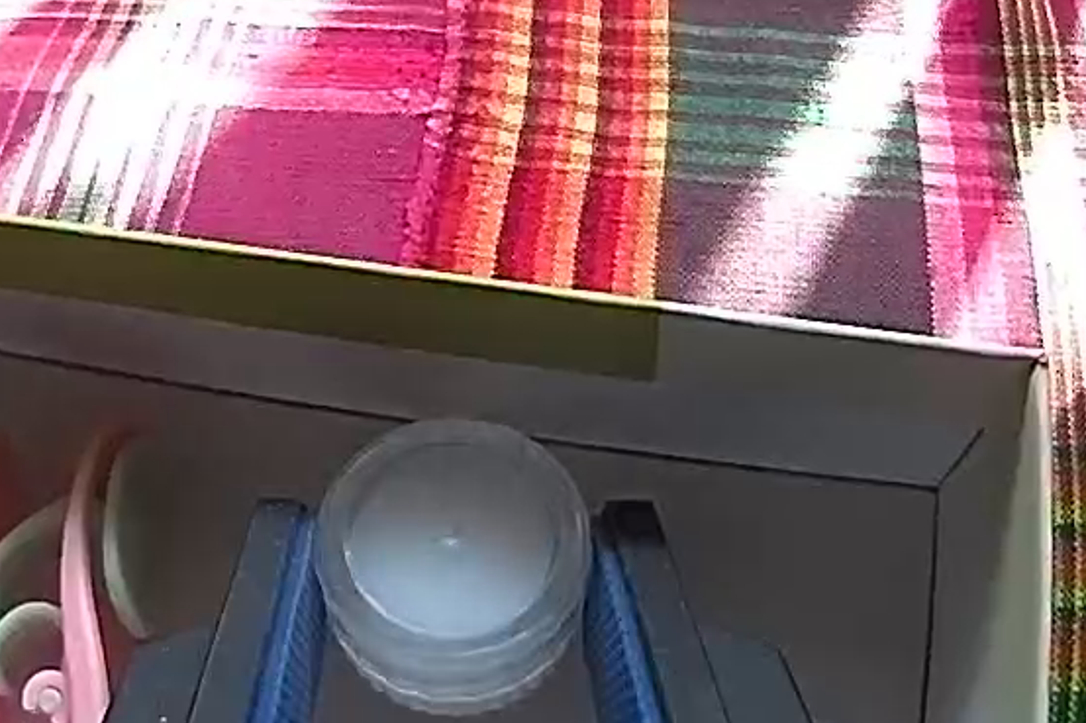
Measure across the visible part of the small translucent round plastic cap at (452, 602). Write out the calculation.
Actual span ≈ 3.0 cm
Edge pixels: (452, 422), (452, 714)
Span in pixels = 714 - 422 = 292 px
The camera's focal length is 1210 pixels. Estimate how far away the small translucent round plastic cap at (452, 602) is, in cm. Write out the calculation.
Distance from the camera = focal length × actual span / span in pixels = 1210 × 3.0 / 292 = 12.4 cm
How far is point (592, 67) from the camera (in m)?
0.173
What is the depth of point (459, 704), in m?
0.116
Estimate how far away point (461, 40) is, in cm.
17.8
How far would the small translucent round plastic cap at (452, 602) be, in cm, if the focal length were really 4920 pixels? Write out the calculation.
Distance from the camera = focal length × actual span / span in pixels = 4920 × 3.0 / 292 = 50.5 cm
